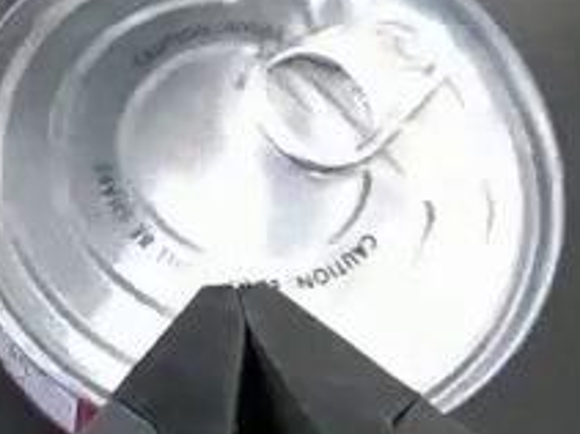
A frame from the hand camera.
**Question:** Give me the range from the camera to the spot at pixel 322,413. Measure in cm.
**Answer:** 7.4 centimeters.

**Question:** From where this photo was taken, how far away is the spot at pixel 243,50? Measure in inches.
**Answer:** About 4.9 inches.

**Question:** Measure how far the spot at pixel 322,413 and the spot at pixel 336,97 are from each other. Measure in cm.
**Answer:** About 6.2 centimeters.

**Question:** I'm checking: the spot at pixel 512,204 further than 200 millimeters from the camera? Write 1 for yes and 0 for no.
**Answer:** 0

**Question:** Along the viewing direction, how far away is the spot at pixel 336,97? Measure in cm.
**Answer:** 12.6 centimeters.

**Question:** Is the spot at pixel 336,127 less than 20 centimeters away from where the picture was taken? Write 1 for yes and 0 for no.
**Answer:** 1

